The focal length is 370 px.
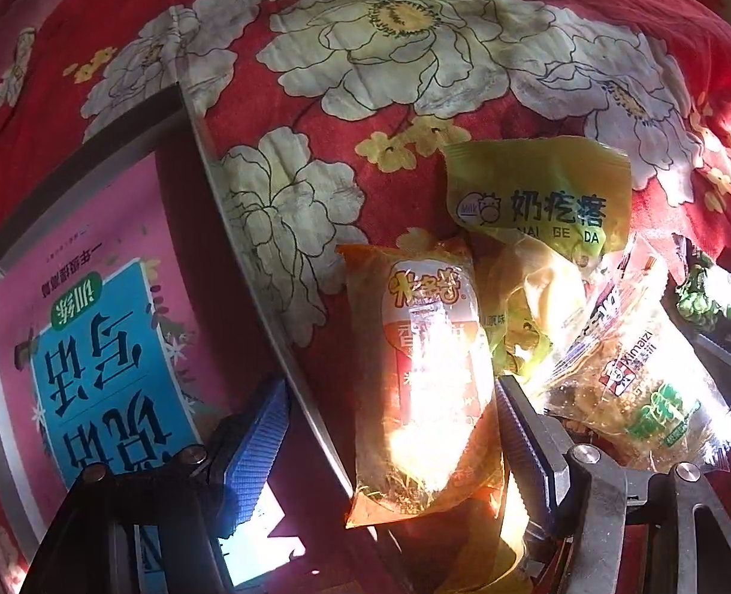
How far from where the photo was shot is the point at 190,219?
161mm

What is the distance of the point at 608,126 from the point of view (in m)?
0.138

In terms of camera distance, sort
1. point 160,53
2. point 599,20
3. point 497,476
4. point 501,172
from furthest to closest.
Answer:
point 160,53 > point 599,20 > point 501,172 > point 497,476

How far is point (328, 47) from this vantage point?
175 mm

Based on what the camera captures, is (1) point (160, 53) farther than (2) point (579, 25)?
Yes

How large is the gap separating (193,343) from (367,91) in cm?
14.4

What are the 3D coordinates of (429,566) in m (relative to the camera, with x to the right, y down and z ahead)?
(0.023, 0.105, 0.115)

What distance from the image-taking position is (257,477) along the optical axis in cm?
8.5

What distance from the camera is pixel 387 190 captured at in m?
0.150

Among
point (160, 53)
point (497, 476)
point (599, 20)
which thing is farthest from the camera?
point (160, 53)

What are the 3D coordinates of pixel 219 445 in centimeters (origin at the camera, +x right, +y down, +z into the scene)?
(-3.6, 3.6, 8.1)

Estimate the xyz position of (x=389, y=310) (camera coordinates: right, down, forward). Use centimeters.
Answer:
(0.7, 0.4, 10.9)

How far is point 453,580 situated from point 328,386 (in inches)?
3.49

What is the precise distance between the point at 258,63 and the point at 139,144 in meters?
0.083

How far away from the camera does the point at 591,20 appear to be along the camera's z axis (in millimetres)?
148

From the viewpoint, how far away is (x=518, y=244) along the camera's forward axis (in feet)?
0.373

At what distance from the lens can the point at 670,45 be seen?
134 mm

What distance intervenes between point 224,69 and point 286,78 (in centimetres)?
4.8

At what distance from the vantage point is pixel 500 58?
151mm

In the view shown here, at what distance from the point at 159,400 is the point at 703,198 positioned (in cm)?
30.4

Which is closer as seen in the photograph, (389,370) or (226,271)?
(389,370)

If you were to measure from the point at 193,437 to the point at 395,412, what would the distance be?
9.7 cm

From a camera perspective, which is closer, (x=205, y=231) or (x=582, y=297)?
(x=582, y=297)
